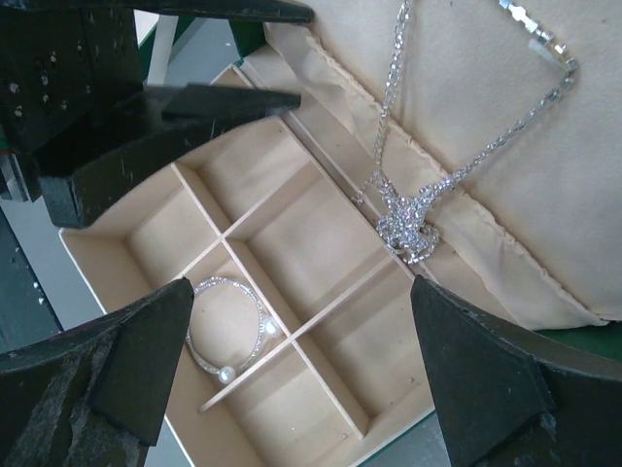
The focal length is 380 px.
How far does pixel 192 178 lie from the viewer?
28.9 centimetres

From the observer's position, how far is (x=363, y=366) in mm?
255

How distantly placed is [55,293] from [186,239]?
0.158 meters

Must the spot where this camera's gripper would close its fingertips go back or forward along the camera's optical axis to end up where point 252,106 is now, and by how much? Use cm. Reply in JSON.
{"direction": "forward", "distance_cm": 2.5}

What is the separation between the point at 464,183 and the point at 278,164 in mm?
161

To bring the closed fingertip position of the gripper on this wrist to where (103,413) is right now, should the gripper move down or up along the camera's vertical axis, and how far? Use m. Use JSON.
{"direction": "down", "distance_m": 0.020}

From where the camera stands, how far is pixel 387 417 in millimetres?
230

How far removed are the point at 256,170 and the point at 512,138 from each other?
0.202 m

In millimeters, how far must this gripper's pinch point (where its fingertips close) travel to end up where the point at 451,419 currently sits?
68

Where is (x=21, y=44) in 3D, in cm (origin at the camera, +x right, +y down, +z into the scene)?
(-8.0, -5.3, 10.4)

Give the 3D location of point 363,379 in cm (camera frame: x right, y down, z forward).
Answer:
(3.6, 9.6, 25.4)

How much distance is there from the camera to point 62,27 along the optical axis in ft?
0.393

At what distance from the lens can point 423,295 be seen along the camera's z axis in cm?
13.8

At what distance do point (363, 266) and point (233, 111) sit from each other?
13.6cm

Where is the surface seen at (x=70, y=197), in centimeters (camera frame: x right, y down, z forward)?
(-7.3, -1.2, 11.5)

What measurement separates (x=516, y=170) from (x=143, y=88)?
16.7 centimetres

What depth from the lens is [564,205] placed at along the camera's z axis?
0.376 ft

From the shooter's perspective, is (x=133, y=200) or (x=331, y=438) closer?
(x=331, y=438)

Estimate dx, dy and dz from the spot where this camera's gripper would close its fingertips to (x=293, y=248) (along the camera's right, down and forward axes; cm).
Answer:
(-0.8, -1.2, 12.4)

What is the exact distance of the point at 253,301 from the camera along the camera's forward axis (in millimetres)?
277

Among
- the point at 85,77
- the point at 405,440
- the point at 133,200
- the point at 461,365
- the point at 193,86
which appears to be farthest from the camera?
the point at 133,200

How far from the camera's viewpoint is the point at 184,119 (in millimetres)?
156

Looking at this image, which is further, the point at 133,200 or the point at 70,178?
the point at 133,200

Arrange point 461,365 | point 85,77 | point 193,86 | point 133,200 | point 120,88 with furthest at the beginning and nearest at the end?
1. point 133,200
2. point 193,86
3. point 120,88
4. point 85,77
5. point 461,365

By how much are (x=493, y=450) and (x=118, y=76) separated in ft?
0.604

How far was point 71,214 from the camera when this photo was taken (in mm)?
118

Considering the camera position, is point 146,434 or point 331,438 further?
point 331,438
